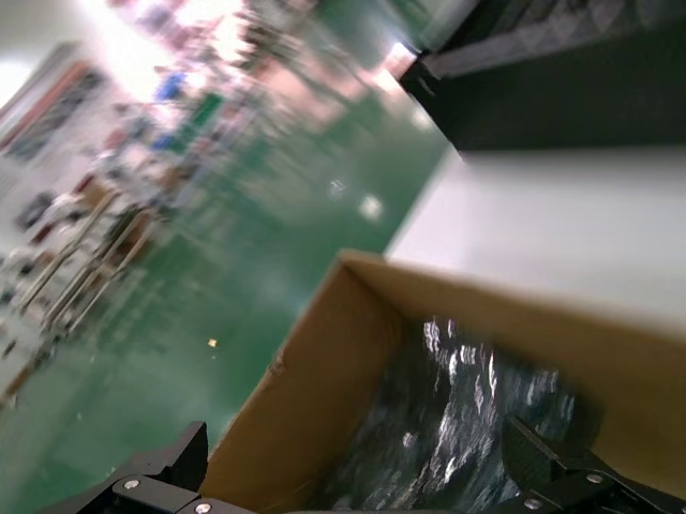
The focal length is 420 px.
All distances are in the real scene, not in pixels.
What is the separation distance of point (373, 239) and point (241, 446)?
188.5 centimetres

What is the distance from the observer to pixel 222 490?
1.120ft

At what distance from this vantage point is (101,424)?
3223mm

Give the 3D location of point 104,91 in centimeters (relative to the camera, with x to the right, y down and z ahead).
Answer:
(-343.5, -238.5, 607.2)

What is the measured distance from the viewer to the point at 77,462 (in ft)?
10.14

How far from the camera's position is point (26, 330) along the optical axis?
226.92 inches

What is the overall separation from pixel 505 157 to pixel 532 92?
0.440ft

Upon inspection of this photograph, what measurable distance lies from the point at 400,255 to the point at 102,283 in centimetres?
640.1

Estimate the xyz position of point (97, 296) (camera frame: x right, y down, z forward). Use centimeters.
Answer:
(-348.2, 58.8, 598.0)

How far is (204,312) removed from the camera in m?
3.18

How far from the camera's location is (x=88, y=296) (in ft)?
19.43

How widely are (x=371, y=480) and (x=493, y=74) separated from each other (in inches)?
15.92

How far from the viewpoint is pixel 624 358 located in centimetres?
22.1

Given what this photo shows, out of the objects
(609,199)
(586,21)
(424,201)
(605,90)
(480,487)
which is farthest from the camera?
(424,201)

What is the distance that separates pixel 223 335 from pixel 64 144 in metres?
5.05

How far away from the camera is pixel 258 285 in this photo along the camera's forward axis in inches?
110.06

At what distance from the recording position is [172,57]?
6350 millimetres

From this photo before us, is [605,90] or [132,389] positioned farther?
[132,389]

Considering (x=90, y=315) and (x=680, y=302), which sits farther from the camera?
(x=90, y=315)

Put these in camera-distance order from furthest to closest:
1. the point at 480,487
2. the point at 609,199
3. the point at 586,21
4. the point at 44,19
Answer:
the point at 44,19 > the point at 609,199 > the point at 586,21 > the point at 480,487

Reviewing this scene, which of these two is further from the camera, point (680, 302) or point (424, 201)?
point (424, 201)

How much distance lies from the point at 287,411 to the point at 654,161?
41.3 cm

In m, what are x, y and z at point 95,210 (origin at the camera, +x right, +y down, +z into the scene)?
(-3.342, -0.611, 5.714)
